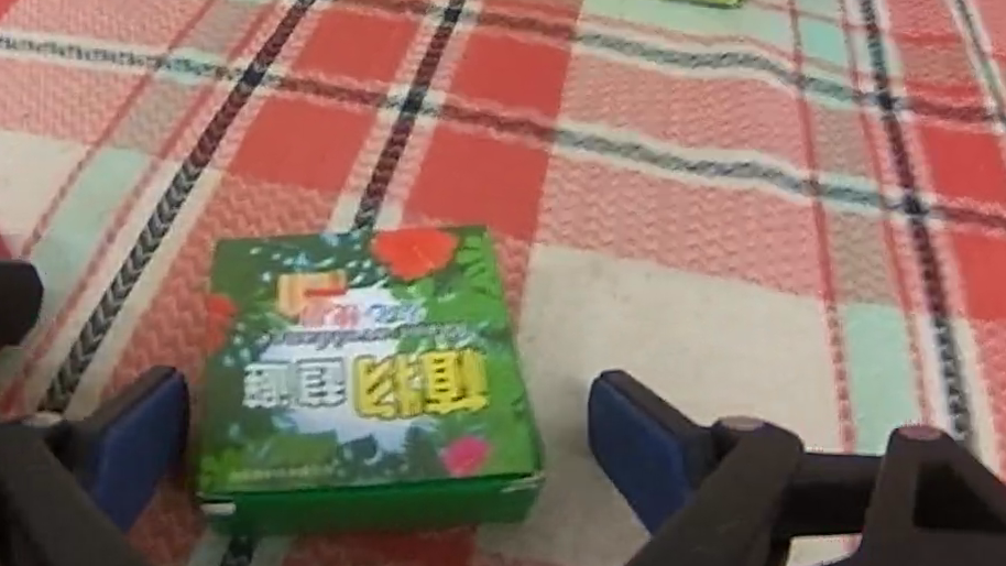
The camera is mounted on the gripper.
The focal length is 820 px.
Q1. Compared to 4 cm, is the green box near column 361, row 400 wider?
A1. yes

Q2. Determine whether the green box near column 361, row 400 or the plaid cloth is closer to the camera. Reply in plain English.
A2. The green box near column 361, row 400 and the plaid cloth differ in depth, and the closer of them is the green box.

Q3. What distance is there between the green box near column 361, row 400 and the plaid cloth near column 936, row 181 (cm)? Reply in plain English.
A3. In the real scene, the green box near column 361, row 400 and the plaid cloth near column 936, row 181 are separated by 18.9 cm, point to point.

